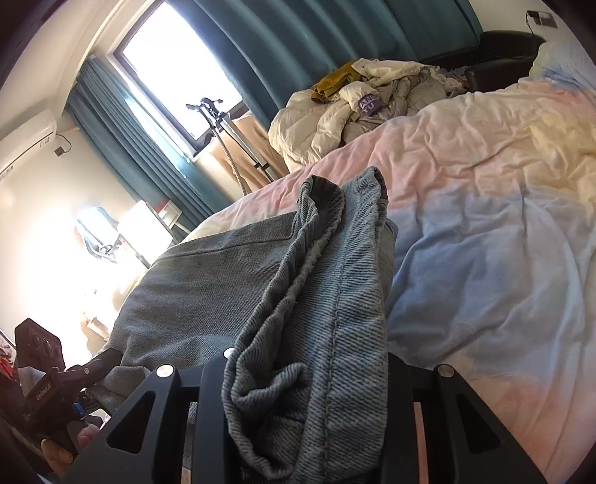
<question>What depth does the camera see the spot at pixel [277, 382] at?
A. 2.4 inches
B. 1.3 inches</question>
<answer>A</answer>
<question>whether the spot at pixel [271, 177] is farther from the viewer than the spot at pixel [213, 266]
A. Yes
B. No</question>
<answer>A</answer>
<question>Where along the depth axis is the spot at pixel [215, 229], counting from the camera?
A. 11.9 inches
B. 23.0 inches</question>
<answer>B</answer>
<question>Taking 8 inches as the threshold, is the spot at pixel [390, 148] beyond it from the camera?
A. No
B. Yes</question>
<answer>B</answer>
